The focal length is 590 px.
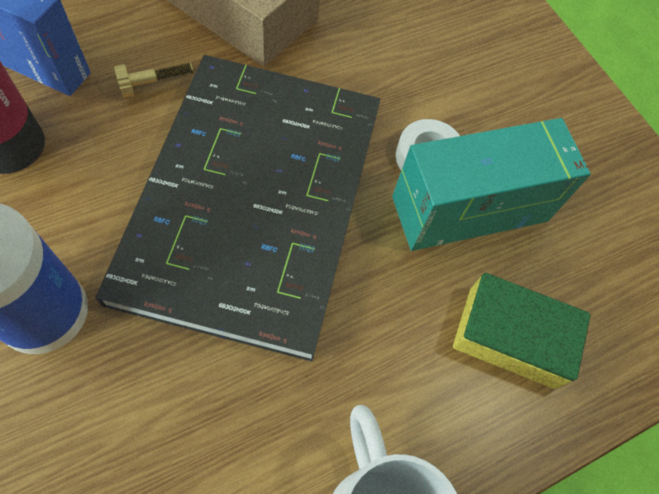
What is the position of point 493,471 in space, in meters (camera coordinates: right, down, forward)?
(0.120, 0.164, 0.430)

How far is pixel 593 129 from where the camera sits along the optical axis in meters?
0.571

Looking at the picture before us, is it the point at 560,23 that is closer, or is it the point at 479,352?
the point at 479,352

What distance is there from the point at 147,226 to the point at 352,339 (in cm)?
18.5

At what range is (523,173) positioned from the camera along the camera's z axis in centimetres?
44.4

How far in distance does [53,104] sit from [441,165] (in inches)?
13.90

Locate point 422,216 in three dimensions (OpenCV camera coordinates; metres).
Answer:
(0.072, -0.023, 0.455)

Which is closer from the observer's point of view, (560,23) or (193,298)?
(193,298)

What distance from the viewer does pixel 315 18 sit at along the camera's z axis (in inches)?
23.44

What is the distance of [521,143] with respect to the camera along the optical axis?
1.496ft

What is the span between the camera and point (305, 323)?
1.457 ft

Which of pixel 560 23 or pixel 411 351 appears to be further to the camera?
pixel 560 23

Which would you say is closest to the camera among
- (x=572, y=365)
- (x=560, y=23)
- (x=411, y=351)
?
(x=572, y=365)

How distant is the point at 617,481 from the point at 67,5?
1205 millimetres

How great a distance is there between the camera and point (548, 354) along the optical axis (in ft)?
1.421

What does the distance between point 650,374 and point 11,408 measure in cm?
48.8

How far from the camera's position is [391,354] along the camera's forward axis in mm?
461

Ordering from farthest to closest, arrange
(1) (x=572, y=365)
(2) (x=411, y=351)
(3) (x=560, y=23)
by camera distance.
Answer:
1. (3) (x=560, y=23)
2. (2) (x=411, y=351)
3. (1) (x=572, y=365)

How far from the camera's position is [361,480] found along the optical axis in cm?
41.6

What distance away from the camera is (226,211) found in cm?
47.8

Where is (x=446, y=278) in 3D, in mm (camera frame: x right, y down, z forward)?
(98, 27, 492)

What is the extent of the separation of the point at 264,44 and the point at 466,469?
40.1 cm

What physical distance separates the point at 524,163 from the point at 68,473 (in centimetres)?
39.8
